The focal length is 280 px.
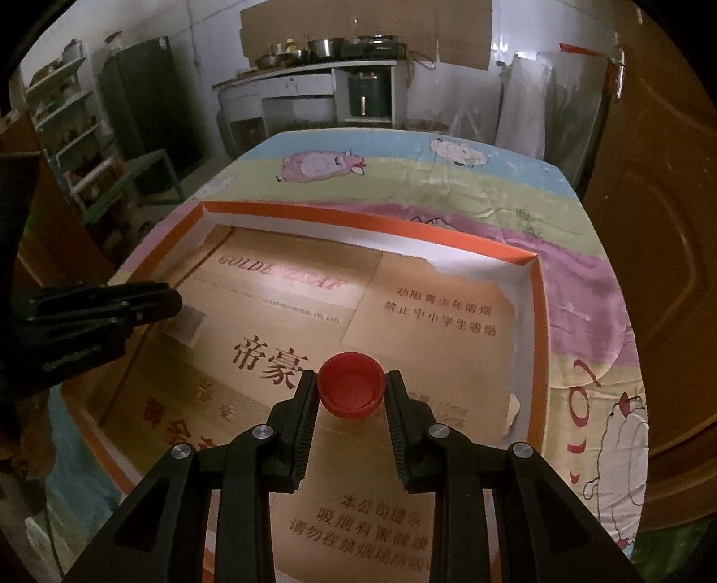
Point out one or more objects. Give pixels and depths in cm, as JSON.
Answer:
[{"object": "red bottle cap", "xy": [351, 385], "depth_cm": 11.4}]

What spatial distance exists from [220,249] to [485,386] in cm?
23.6

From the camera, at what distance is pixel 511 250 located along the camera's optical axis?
0.531 feet

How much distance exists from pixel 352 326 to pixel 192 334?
0.114 meters

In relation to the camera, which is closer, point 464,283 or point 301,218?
point 464,283

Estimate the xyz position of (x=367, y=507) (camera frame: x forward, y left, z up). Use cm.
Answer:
(10.8, -0.7, -9.7)

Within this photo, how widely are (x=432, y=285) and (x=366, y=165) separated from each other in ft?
0.698

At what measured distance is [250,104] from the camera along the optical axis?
1.333 meters

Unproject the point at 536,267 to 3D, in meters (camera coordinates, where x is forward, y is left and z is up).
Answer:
(0.152, -0.120, 0.026)

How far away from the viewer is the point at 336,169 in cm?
31.3

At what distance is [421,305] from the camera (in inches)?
6.85

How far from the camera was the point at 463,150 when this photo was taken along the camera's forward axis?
345 mm

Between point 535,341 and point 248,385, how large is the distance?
16.6 cm

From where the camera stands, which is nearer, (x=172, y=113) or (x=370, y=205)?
(x=370, y=205)

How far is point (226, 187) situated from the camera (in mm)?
320

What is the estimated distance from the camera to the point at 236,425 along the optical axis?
13.6 cm

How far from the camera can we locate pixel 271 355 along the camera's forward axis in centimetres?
15.9

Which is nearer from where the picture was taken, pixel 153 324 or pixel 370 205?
pixel 153 324
